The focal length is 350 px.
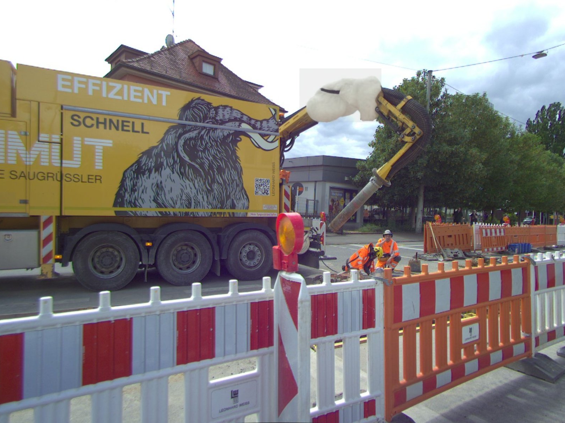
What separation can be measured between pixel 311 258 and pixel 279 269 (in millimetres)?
801

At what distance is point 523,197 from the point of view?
34.5 meters

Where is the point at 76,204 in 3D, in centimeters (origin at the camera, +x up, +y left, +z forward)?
(11, 349, 587)

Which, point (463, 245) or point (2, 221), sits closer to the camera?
point (2, 221)

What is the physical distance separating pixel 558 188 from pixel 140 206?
46.6 metres

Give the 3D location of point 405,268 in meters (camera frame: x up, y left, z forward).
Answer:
(-1.36, -3.03, 8.59)

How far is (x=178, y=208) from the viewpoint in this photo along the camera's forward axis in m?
6.69

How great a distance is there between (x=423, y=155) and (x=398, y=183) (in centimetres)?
239

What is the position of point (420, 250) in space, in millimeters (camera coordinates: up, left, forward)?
(-1333, -4862, 12263)

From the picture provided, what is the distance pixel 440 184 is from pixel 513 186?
11.5 meters

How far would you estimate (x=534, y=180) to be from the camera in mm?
30756

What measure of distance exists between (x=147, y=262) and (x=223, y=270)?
1.92m

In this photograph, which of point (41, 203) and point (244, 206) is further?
point (244, 206)

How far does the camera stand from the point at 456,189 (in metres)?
22.0

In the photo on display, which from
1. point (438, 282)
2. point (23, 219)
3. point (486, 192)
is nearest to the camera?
point (23, 219)

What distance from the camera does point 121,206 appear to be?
20.3ft

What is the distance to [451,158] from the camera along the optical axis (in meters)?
21.2

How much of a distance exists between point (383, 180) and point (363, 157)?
20.2 m

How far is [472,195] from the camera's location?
1030 inches

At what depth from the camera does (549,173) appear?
35524 mm

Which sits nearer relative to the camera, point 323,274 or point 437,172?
point 323,274

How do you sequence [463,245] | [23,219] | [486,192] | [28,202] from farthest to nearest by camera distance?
[486,192]
[463,245]
[23,219]
[28,202]

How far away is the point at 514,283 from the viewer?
334 cm
